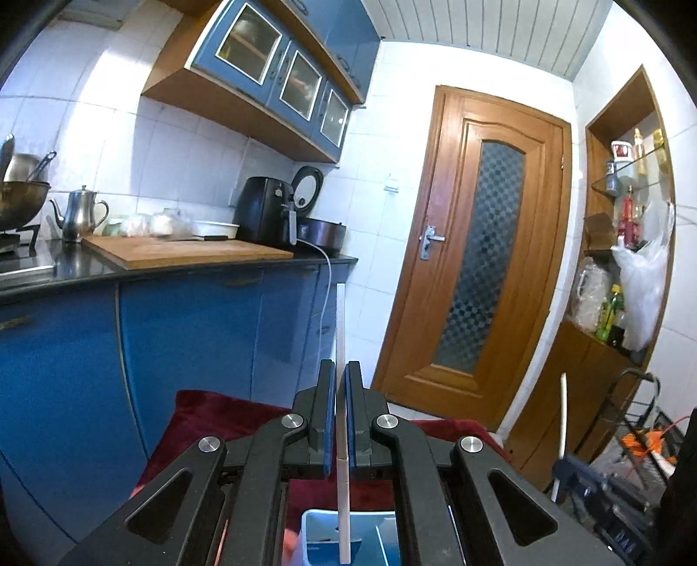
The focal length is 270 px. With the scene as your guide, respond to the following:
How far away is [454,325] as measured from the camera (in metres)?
1.358

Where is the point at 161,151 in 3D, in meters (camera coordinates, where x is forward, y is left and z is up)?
(0.733, 0.686, 0.554)

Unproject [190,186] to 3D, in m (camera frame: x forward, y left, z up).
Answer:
(0.928, 0.637, 0.466)

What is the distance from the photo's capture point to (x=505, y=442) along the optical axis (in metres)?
1.203

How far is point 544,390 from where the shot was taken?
984 mm

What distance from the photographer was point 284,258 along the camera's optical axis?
852 mm

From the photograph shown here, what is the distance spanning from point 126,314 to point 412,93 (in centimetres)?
171.6

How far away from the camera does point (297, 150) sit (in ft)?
4.193

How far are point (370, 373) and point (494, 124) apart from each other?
1649 millimetres

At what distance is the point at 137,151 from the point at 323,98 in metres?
0.891

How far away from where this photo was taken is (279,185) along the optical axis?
1.012 metres

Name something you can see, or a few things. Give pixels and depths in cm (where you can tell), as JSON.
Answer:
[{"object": "pale chopstick", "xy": [341, 331]}, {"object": "wooden door", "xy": [484, 270], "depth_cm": 126.1}, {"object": "open blue utensil box", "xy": [314, 529]}]

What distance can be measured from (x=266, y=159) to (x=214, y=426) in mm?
1356

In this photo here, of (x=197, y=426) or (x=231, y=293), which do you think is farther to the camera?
(x=231, y=293)

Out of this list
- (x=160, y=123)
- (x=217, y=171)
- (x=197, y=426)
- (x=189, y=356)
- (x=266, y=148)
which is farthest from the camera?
(x=266, y=148)

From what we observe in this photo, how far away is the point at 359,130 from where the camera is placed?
1379 mm

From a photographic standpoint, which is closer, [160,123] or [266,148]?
[160,123]

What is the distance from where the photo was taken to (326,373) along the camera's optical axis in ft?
0.362
